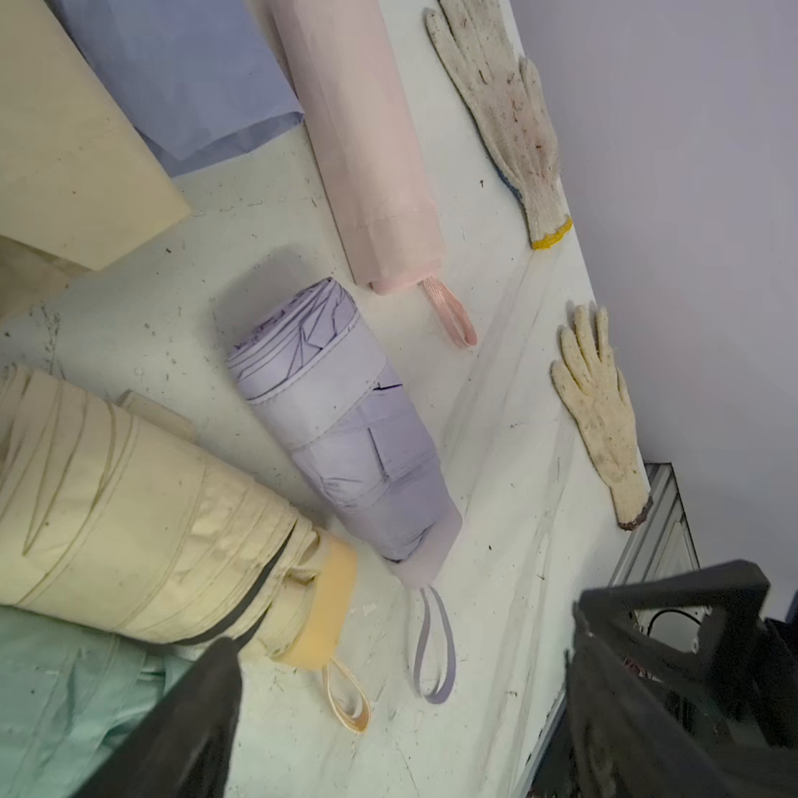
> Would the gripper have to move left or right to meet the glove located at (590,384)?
Right.
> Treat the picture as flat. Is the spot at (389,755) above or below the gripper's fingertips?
Below.
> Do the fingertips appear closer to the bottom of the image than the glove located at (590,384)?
Yes.
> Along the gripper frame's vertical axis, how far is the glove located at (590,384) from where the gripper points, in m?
Down 0.122 meters.
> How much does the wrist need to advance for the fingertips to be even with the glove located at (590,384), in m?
0.367 meters.
